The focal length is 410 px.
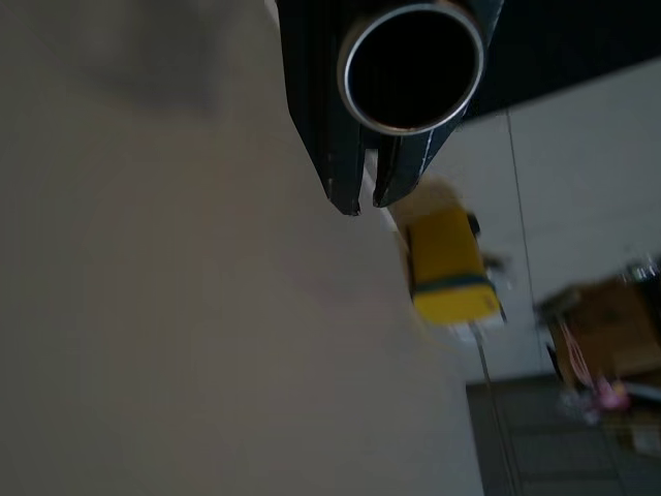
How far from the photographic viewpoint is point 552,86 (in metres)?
0.857

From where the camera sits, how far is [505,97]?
876 mm

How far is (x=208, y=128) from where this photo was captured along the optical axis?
44.8cm

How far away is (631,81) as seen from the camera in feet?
2.793

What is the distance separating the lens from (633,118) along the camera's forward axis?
0.913m

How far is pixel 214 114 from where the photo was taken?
464 mm

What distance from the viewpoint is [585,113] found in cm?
90.6
